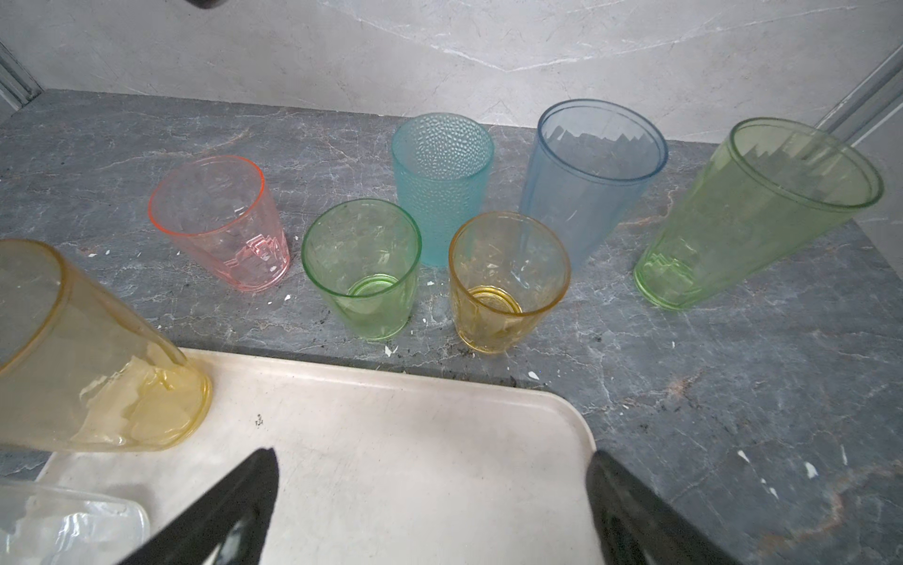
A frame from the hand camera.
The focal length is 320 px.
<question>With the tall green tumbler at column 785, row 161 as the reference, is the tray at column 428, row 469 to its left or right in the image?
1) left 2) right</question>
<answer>1</answer>
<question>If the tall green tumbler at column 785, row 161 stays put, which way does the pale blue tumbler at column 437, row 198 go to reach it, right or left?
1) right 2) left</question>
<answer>1</answer>
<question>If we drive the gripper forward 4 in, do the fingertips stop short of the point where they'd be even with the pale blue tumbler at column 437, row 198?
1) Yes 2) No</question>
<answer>1</answer>
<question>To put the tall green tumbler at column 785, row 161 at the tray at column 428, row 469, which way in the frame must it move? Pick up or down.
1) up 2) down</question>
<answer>2</answer>
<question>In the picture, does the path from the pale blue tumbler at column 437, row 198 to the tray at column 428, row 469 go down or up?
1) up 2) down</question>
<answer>2</answer>
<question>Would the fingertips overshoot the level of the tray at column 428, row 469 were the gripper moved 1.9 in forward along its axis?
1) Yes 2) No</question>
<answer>2</answer>
